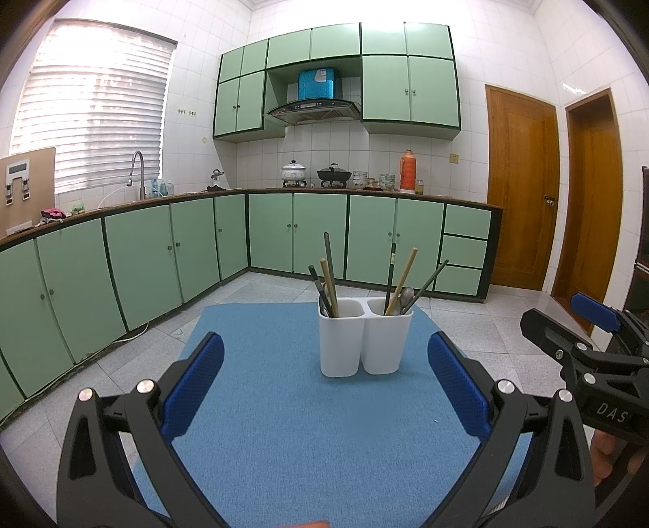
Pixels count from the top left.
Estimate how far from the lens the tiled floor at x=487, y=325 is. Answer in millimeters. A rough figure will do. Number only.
1447
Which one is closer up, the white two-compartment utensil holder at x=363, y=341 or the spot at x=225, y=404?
spot at x=225, y=404
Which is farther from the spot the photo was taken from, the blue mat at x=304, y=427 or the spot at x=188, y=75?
spot at x=188, y=75
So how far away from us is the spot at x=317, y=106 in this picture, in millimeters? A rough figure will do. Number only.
1772
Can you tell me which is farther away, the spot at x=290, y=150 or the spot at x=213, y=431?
spot at x=290, y=150
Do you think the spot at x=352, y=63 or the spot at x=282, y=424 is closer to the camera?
spot at x=282, y=424
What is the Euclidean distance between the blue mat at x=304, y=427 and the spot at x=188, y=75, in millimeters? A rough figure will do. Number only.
2747
